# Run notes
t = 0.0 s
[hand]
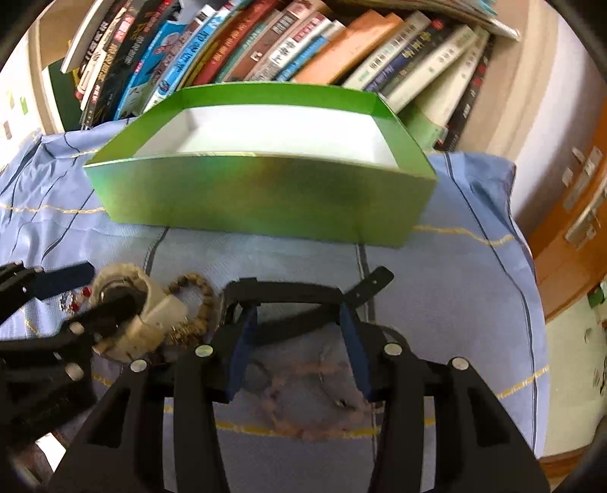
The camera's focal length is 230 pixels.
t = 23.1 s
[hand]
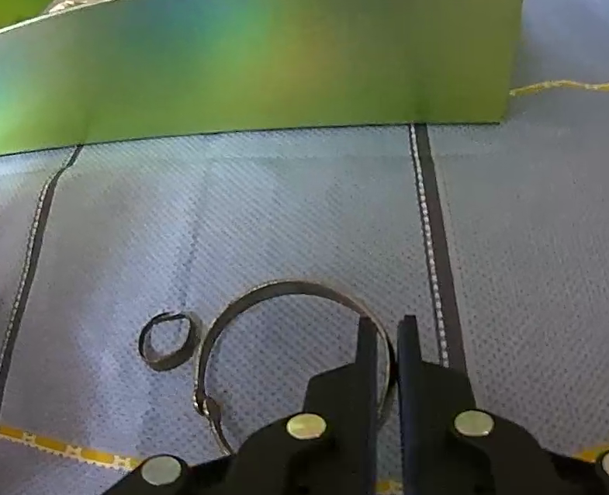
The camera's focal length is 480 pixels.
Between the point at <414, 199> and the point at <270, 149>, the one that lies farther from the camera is the point at <270, 149>.
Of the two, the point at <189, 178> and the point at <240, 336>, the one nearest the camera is the point at <240, 336>.
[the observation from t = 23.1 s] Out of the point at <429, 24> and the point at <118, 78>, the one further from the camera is the point at <118, 78>.
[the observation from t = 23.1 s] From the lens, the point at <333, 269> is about 16cm away.
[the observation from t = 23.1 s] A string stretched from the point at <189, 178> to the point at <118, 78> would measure 5cm.
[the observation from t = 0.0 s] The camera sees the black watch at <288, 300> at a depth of 11cm.
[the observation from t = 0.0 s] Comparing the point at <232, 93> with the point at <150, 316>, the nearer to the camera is the point at <150, 316>.
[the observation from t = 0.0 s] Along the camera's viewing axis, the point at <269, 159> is 13cm out.
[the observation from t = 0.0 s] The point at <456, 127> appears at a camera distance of 27cm.
